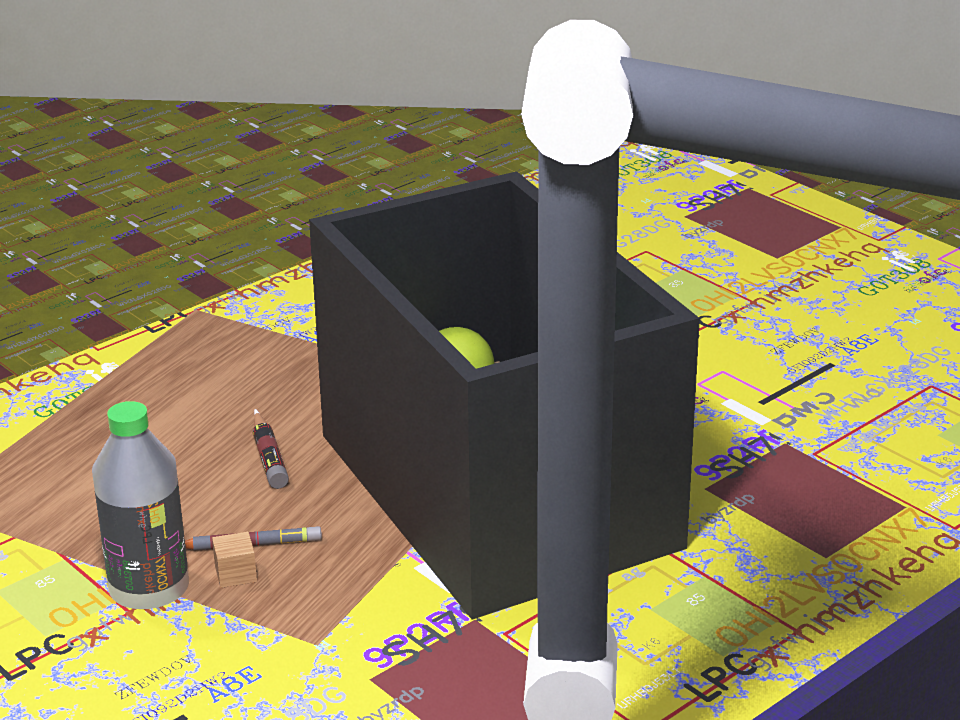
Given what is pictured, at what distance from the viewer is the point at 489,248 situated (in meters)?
1.70

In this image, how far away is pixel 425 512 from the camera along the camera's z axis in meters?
1.53

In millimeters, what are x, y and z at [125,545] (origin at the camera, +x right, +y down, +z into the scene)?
(-277, 145, 1480)

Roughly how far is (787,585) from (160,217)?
2.79m

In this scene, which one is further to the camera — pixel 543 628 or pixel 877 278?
pixel 877 278

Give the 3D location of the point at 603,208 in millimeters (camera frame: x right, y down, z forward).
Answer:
(69, -85, 1068)

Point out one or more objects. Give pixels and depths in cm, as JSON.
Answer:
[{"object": "block", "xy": [234, 559], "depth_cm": 152.3}]

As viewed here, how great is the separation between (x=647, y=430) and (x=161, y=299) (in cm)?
244.2

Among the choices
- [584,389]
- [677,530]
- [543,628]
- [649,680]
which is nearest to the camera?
[584,389]

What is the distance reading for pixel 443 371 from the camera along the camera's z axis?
4.661ft

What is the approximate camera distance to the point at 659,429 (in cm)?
149.5

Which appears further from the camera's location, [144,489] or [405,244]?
[405,244]

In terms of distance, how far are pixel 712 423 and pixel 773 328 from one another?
190 mm

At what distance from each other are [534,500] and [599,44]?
0.52 metres

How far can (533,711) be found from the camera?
4.075 feet

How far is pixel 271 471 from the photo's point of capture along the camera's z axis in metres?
1.65

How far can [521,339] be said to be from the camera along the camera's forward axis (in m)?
1.74

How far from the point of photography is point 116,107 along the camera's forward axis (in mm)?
4634
